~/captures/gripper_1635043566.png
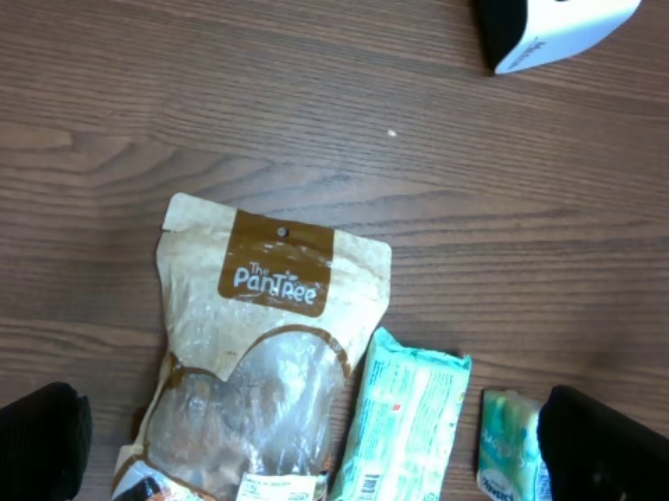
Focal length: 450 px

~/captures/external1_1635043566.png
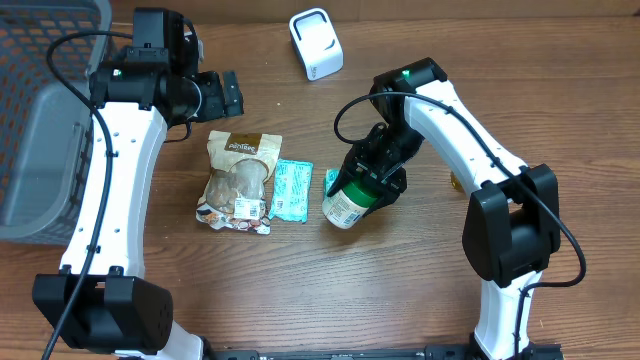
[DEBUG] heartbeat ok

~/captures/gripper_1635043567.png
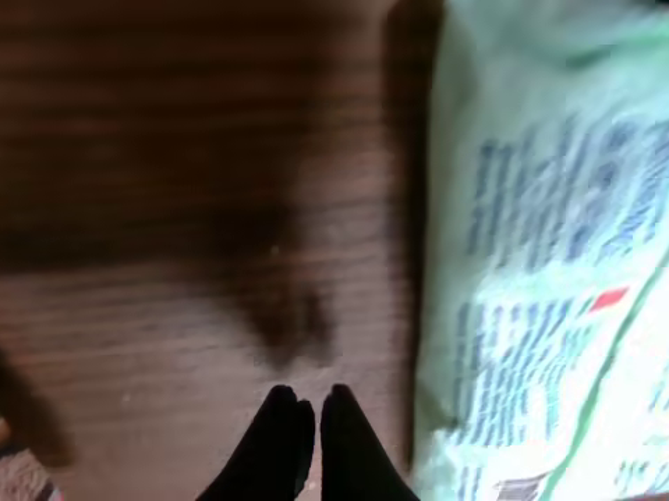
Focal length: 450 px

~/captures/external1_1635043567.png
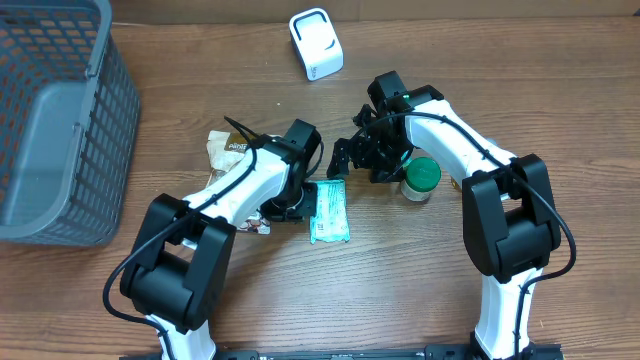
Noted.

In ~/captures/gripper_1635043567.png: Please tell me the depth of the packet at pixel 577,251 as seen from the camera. 7 cm
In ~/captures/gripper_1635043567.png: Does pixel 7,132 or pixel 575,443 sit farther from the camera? pixel 575,443
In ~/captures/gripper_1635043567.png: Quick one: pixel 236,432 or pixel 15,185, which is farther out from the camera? pixel 236,432
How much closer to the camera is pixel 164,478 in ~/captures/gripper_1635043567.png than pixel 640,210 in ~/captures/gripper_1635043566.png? 27 cm
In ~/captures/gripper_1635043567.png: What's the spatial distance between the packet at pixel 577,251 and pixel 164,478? 11 cm
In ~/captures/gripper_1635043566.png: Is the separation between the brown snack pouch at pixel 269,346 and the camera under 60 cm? yes
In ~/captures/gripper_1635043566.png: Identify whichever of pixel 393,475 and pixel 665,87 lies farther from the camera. pixel 665,87
